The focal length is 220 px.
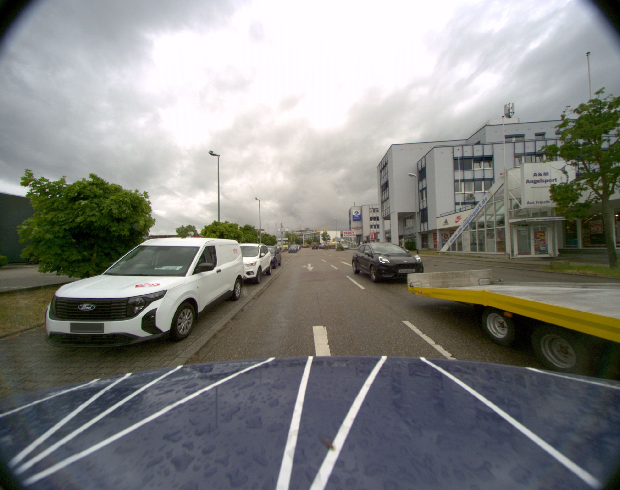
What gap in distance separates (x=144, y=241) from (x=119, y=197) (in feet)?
5.24

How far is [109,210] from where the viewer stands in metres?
5.29

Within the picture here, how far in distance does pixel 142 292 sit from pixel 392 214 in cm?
3649

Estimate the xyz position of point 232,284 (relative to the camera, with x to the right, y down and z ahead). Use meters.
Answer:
(-2.12, 0.99, 5.87)

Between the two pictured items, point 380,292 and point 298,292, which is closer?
point 380,292

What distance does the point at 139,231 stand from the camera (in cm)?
583

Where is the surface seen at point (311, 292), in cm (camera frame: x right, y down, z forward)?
(1, 158, 765)

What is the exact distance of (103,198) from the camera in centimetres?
550

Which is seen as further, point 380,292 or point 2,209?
point 2,209

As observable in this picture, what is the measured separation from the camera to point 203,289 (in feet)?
14.2

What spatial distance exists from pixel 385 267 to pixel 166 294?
21.1 ft

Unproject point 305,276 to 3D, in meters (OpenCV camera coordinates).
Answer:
(-0.29, 1.52, 11.49)

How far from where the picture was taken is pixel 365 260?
355 inches

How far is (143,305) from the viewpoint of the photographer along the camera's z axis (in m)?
3.06

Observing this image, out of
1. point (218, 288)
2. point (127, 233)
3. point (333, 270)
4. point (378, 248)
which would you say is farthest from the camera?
point (333, 270)

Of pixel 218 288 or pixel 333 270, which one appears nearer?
pixel 218 288

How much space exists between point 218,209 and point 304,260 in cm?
1033

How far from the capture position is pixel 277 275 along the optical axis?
1251 centimetres

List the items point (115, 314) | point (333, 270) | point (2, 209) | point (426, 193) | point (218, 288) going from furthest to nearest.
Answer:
point (426, 193) → point (2, 209) → point (333, 270) → point (218, 288) → point (115, 314)

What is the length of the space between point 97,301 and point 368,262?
7714mm

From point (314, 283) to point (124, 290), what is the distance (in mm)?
6675

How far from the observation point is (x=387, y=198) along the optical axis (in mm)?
38295

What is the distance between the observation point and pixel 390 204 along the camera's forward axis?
119 ft
